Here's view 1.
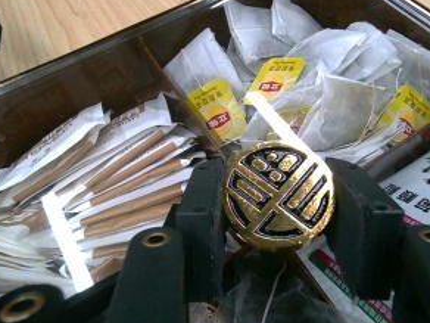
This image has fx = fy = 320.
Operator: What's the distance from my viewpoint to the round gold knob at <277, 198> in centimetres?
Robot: Close to 7.8 centimeters.
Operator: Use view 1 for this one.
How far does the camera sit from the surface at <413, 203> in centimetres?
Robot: I'd say 12.6 centimeters.
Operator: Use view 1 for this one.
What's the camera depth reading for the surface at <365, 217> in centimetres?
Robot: The depth is 6.6 centimeters.
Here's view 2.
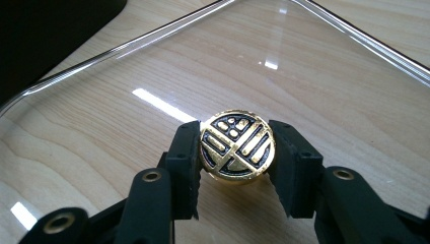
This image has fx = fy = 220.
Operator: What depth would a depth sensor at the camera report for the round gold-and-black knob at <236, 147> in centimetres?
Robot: About 8.0 centimeters from the camera.
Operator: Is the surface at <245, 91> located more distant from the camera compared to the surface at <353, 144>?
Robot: yes
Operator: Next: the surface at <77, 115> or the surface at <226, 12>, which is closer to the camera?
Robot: That would be the surface at <77, 115>.
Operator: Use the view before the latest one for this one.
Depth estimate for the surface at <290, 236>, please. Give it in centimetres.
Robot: 7.3 centimeters or so.
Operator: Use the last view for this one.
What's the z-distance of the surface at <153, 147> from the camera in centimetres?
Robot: Depth: 13.3 centimeters.
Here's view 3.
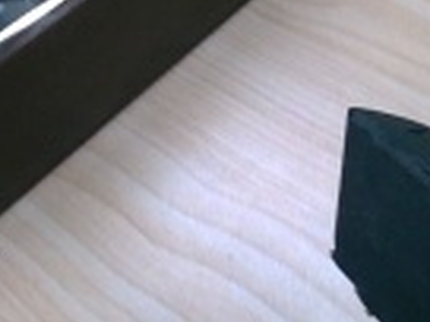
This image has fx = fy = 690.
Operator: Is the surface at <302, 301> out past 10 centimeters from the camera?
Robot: yes
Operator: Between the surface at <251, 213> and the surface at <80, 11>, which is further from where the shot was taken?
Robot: The surface at <251, 213> is farther.
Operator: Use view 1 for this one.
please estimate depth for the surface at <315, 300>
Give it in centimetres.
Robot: The depth is 9.9 centimeters.
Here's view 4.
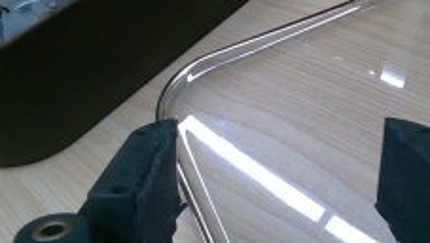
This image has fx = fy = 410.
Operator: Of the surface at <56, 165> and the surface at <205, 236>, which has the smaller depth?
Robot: The surface at <205, 236> is in front.
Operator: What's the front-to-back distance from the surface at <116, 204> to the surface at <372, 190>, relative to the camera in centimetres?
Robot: The gap is 9.7 centimeters.
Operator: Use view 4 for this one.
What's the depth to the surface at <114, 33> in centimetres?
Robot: Its depth is about 19.9 centimeters.
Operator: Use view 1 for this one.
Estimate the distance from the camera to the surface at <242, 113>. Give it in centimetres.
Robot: It's about 16.6 centimeters away.
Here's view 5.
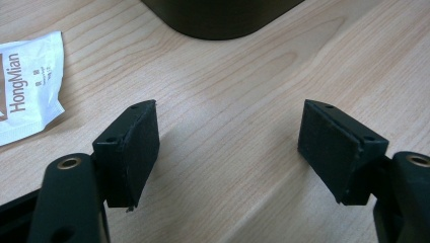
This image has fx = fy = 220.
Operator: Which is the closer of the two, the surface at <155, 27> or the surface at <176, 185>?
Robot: Pretty sure it's the surface at <176, 185>.
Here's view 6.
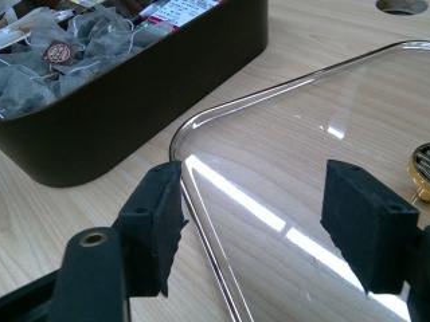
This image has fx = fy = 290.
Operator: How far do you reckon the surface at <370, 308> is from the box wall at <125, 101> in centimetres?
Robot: The distance is about 17.6 centimeters.
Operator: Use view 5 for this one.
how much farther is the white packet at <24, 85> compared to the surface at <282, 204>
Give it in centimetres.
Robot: 2.1 centimeters farther.
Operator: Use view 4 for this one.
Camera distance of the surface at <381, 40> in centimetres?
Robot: About 22.2 centimeters from the camera.
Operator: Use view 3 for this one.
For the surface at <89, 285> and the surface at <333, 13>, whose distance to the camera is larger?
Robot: I think the surface at <333, 13>.
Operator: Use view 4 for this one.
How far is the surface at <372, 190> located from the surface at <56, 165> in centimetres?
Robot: It comes to 14.8 centimeters.
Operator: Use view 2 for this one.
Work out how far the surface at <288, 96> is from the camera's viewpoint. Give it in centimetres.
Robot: It's about 14.0 centimeters away.
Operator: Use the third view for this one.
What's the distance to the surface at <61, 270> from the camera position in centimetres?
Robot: Depth: 21.8 centimeters.
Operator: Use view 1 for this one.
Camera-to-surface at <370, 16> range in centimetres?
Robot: I'd estimate 17.5 centimeters.
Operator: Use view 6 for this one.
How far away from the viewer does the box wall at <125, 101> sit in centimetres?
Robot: 18.8 centimeters from the camera.
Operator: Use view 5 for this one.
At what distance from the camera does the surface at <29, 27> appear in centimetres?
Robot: That's 13.6 centimeters.
